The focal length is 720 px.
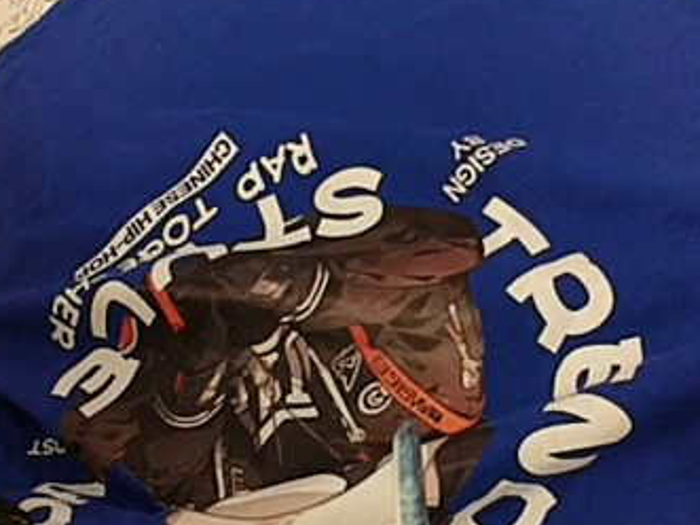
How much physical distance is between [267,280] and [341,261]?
30 mm

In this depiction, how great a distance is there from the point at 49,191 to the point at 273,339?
167 millimetres

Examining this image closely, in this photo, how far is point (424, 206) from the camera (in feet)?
0.83

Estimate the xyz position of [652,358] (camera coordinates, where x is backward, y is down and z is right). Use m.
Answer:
(-0.198, 0.028, 0.088)

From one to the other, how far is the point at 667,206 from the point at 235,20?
0.23m

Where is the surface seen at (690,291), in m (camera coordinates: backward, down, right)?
(-0.202, 0.009, 0.103)

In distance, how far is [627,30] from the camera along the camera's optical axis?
0.842ft

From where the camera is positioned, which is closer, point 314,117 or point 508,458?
point 508,458

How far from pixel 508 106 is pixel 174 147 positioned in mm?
151

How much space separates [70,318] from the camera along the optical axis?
0.30 meters

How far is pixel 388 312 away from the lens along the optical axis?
24.0 centimetres

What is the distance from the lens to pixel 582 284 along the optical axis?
218mm

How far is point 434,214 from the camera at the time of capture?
251 millimetres

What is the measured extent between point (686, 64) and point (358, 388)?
166mm

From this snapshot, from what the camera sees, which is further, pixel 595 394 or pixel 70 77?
pixel 70 77

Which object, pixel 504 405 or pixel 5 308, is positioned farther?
pixel 5 308

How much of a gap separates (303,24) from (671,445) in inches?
9.60

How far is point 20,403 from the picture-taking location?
0.29 m

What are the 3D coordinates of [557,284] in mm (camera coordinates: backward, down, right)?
(-221, 7, 65)

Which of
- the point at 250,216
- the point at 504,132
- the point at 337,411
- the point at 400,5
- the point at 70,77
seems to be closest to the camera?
the point at 337,411

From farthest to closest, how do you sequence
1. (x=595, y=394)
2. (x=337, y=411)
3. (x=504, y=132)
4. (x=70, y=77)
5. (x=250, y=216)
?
(x=70, y=77)
(x=250, y=216)
(x=504, y=132)
(x=337, y=411)
(x=595, y=394)

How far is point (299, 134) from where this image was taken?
293 mm

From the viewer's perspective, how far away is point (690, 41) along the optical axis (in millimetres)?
243
